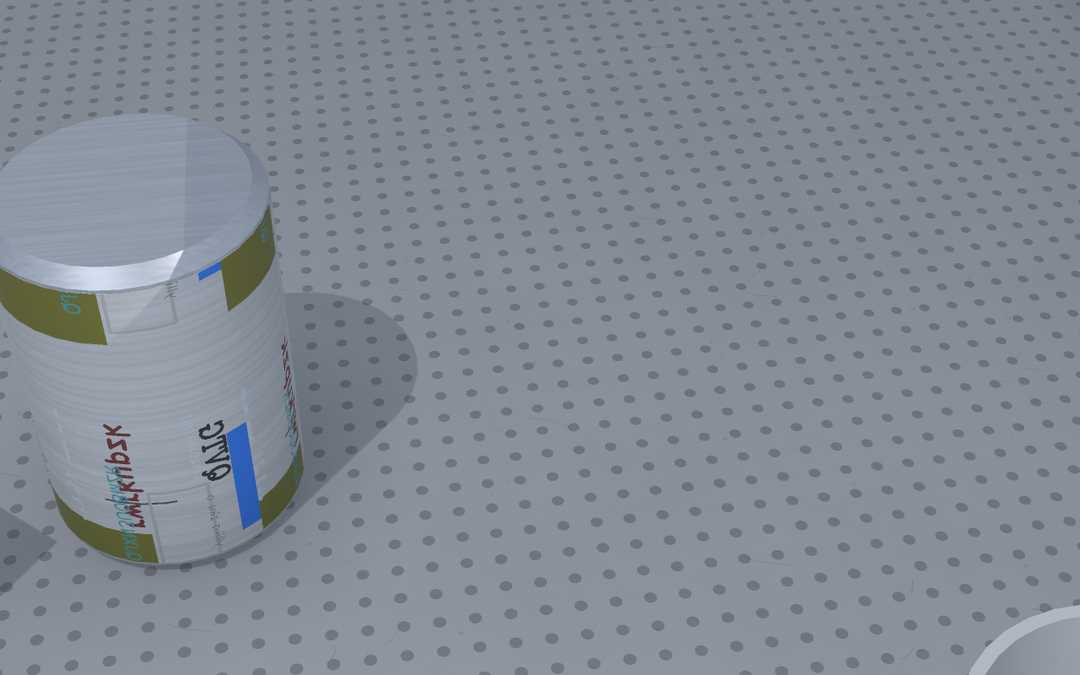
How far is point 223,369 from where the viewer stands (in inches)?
15.74

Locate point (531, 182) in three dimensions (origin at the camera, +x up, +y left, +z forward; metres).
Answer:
(0.059, 0.003, 0.583)

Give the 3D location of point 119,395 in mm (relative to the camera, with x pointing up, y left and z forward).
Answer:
(-15, 107, 392)

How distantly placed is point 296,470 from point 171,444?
2.18 inches

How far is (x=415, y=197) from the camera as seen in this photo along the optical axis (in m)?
0.575

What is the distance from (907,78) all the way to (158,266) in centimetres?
37.5

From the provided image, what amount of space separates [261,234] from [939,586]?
0.215 m

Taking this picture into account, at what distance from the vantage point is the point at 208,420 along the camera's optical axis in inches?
16.02

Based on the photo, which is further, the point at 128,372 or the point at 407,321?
the point at 407,321

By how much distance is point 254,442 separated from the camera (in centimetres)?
42.4

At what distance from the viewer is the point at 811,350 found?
0.514 metres

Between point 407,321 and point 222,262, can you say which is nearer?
point 222,262

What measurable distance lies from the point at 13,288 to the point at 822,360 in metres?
0.260

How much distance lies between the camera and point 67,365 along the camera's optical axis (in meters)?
0.388

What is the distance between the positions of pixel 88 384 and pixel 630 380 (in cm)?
18.3

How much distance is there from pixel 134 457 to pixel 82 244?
0.063 metres

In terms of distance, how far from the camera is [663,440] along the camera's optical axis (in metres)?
0.482

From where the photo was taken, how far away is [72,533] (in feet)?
1.478

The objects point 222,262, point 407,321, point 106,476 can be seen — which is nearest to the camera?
point 222,262

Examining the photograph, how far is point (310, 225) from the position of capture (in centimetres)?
56.1

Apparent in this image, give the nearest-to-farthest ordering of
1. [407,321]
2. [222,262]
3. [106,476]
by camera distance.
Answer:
[222,262], [106,476], [407,321]

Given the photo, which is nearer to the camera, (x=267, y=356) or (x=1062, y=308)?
(x=267, y=356)

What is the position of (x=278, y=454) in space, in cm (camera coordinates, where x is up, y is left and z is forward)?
(-3.3, 7.5, 43.8)
